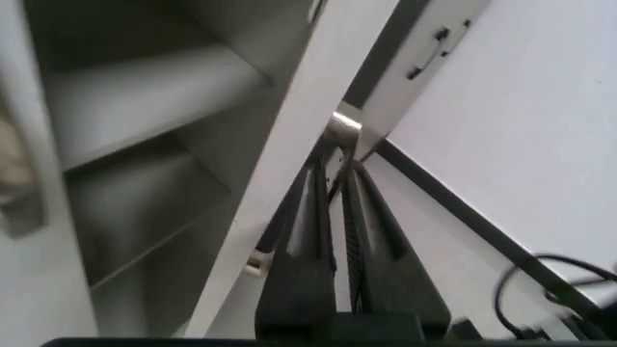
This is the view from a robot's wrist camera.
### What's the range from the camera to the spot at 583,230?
80.7 cm

